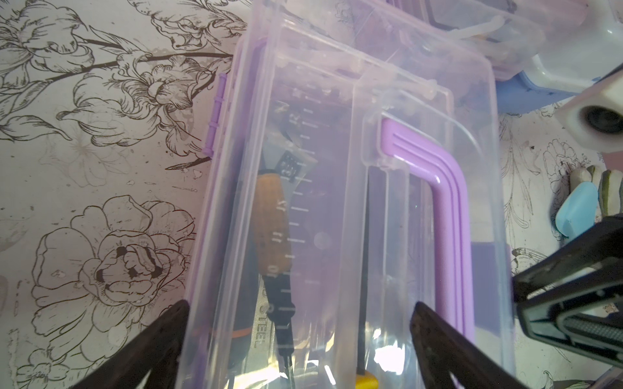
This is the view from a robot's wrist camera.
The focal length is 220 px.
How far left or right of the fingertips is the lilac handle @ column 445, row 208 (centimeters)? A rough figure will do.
6 cm right
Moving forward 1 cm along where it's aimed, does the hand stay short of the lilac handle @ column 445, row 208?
yep
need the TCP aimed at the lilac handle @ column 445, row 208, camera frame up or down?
up
